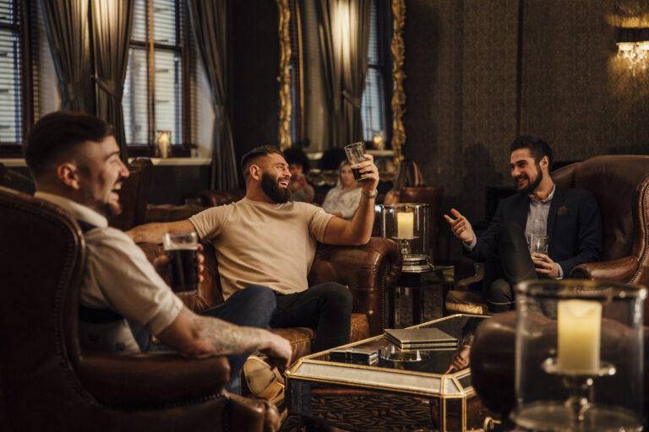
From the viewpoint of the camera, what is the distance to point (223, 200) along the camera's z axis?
19.8ft

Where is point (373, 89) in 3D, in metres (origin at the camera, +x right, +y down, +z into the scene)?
(0.55, -1.44, 8.38)

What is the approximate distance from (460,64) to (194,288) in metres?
5.88

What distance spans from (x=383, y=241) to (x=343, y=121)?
457cm

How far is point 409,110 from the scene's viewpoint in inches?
311

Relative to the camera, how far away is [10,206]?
1.62 m

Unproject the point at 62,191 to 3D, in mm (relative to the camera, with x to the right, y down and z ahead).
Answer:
(-622, -57, 1745)

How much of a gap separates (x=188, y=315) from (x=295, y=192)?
4.33 m

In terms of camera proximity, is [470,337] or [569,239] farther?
[569,239]

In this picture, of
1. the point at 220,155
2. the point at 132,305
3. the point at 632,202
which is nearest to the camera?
the point at 132,305

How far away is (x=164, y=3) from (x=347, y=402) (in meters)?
5.01

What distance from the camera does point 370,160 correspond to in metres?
2.99

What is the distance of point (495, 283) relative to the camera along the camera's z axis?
131 inches

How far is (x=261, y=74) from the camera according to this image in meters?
7.35

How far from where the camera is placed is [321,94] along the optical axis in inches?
308

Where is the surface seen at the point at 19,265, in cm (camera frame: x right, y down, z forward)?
(-67, 11, 162)

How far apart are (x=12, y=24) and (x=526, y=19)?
169 inches

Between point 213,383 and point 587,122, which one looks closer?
point 213,383

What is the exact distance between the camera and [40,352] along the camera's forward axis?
1.62 metres

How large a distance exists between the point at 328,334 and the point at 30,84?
3.90 metres

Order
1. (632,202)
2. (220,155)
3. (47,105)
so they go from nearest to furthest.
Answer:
1. (632,202)
2. (47,105)
3. (220,155)

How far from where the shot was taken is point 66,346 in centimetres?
163

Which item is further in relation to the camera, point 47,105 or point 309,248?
point 47,105
